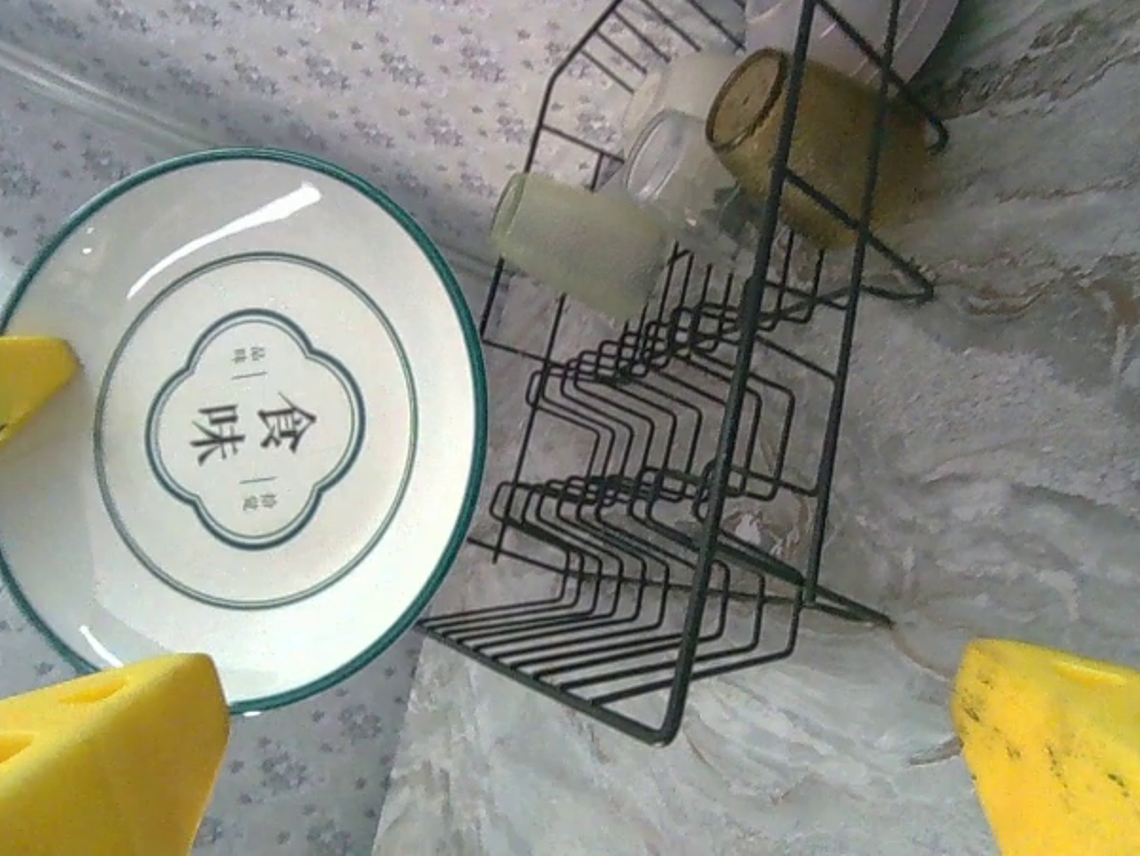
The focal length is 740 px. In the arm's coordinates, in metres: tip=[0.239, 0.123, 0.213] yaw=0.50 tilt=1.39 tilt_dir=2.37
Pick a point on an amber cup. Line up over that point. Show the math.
Amber cup: pixel (807, 145)
Spot straight below the gripper: right of the image
Gap right in the image: about 0.003 m
Gap up in the image: about 0.258 m
Image right, in the arm's axes = (cos(yaw), sin(yaw)) = (cos(0.50), sin(0.50)) = (0.878, 0.479)
Image up, in the arm's axes = (-sin(yaw), cos(yaw)) = (-0.479, 0.878)
Move = gap right * image right + gap up * image up = 0.003 * (0.878, 0.479) + 0.258 * (-0.479, 0.878) = (-0.121, 0.228) m
New position = tip + move = (0.239, 0.123) + (-0.121, 0.228) = (0.118, 0.351) m
Length of the move = sqrt((-0.121)^2 + 0.228^2) = 0.258 m
Lined up before the move (within 0.02 m)? 0.258 >= 0.02, so no
